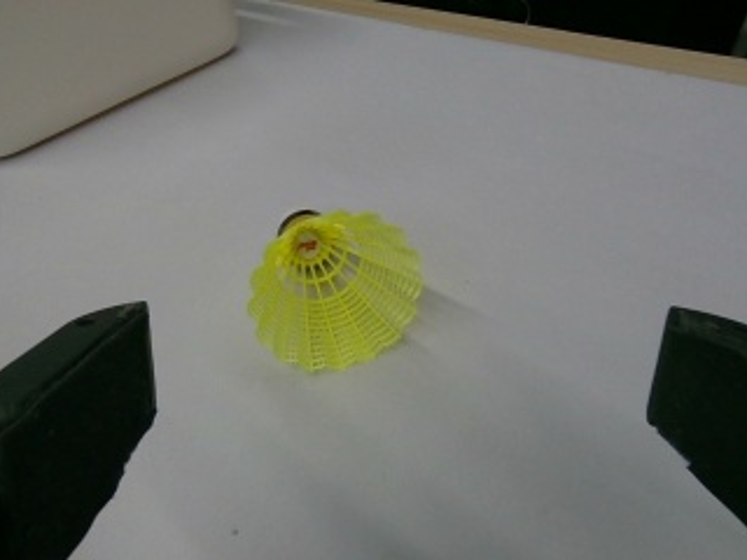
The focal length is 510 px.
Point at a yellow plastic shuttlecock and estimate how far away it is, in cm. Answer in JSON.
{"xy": [337, 281], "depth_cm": 22.4}
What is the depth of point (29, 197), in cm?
31.4
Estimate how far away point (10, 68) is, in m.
0.32
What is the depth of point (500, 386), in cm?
18.2
